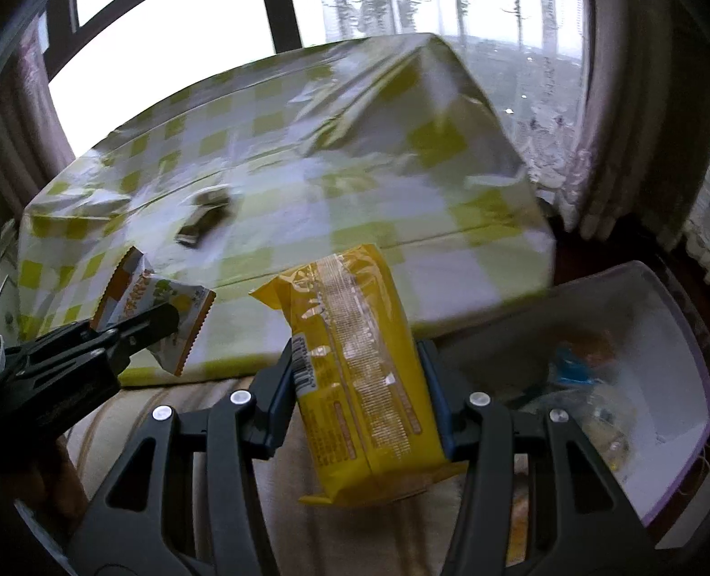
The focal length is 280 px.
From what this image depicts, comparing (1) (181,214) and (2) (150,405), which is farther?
(1) (181,214)

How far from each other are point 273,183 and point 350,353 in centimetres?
29.9

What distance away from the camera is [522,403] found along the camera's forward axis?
22.6cm

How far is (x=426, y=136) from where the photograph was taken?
26.7 centimetres

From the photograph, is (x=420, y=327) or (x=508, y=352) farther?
(x=508, y=352)

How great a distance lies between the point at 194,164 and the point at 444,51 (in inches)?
17.07

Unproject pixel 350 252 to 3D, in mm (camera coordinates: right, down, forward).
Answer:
(-2, -15, 121)

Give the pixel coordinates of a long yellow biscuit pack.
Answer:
(357,368)

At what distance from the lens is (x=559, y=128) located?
712 millimetres

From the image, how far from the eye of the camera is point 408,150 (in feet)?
0.924

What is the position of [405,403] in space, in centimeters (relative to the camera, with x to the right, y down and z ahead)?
(1.5, 3.6, 8.1)

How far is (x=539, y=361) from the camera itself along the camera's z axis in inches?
9.92

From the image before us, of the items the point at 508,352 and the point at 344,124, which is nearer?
the point at 508,352

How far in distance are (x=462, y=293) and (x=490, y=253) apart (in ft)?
0.158

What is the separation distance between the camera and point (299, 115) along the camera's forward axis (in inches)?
15.50

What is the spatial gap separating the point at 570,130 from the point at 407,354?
1.175 m

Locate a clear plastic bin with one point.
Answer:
(629, 363)

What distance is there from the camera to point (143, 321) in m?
0.115

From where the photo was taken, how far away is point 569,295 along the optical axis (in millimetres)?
209
